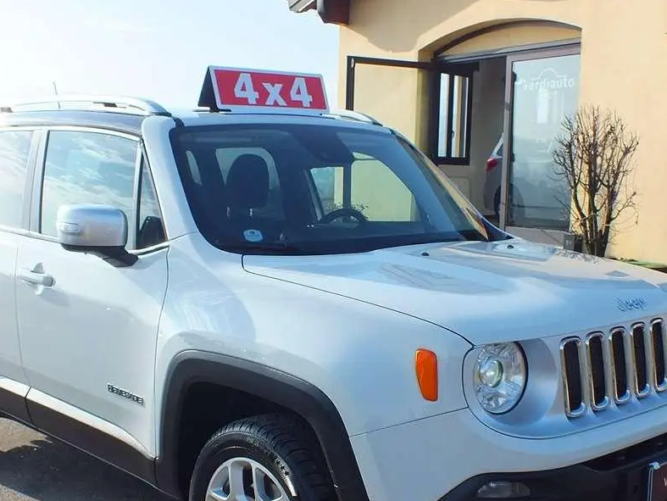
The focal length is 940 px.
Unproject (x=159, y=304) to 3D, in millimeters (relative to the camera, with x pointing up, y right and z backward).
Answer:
(-208, -664, -3593)

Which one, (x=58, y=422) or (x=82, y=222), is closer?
(x=82, y=222)

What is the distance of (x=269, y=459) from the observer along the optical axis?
10.2 ft

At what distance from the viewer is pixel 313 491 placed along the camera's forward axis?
2974mm

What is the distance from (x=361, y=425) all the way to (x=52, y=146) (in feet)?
7.84

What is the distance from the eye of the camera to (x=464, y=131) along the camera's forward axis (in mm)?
14487

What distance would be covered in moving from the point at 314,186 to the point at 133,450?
1387mm

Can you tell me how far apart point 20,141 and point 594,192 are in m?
7.02

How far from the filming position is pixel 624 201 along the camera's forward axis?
10.8 metres

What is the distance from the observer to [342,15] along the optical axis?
14.5 m

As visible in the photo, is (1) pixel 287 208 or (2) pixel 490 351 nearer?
(2) pixel 490 351

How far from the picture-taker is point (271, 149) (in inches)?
164

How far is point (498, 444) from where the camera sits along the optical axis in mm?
2725

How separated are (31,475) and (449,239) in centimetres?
268

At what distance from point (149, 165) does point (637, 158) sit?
8.07 meters

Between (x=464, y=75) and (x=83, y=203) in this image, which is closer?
(x=83, y=203)

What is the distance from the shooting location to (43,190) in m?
4.44

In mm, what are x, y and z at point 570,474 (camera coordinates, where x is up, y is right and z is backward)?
(-670, 711, -2790)

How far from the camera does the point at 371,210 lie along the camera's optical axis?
14.0ft

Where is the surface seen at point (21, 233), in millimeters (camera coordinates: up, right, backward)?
(80, -1485, -4496)

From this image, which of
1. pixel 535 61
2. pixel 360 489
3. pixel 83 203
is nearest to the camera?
pixel 360 489

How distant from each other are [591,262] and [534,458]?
1408 mm

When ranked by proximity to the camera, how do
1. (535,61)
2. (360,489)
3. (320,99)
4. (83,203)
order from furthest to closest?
(535,61) → (320,99) → (83,203) → (360,489)
